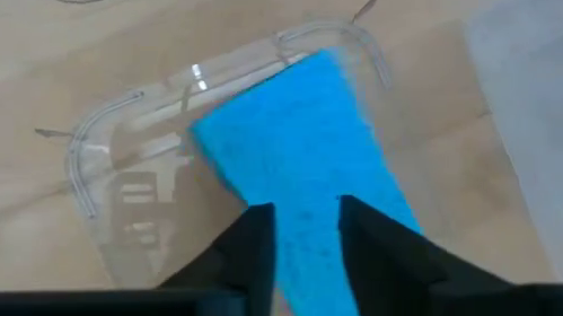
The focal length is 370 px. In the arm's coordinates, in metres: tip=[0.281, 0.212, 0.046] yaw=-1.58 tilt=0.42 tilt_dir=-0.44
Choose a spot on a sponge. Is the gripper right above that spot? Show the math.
Sponge: at (299, 141)
Where the gripper would land: (282, 198)
Offset right in the image ≈ 0.007 m
Offset up in the image ≈ 0.021 m
Image right, in the arm's axes = (cos(yaw), sin(yaw)) = (cos(-1.58), sin(-1.58)) = (-0.009, -1.000)
Image up, in the arm's axes = (-sin(yaw), cos(yaw)) = (1.000, -0.009)
Move = offset right × image right + offset up × image up = 0.007 × (-0.009, -1.000) + 0.021 × (1.000, -0.009) = (0.021, -0.007) m
Goal = tip + move = (0.281, 0.212) + (0.021, -0.007) = (0.302, 0.205) m
Length of the move = √(0.021² + (-0.007)²) = 0.022 m
Lined up (within 0.02 m)? 0.022 ≥ 0.02, so no
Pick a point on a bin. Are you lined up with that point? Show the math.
Bin: at (98, 164)
Where the gripper would land: (282, 198)
Offset right in the image ≈ -0.072 m
Offset up in the image ≈ 0.012 m
Image right, in the arm's axes = (cos(yaw), sin(yaw)) = (cos(-1.58), sin(-1.58)) = (-0.009, -1.000)
Image up, in the arm's axes = (-sin(yaw), cos(yaw)) = (1.000, -0.009)
Move = offset right × image right + offset up × image up = -0.072 × (-0.009, -1.000) + 0.012 × (1.000, -0.009) = (0.013, 0.072) m
Goal = tip + move = (0.281, 0.212) + (0.013, 0.072) = (0.294, 0.284) m
Length of the move = √(0.013² + 0.072²) = 0.073 m
Lined up (within 0.02 m)? 0.073 ≥ 0.02, so no
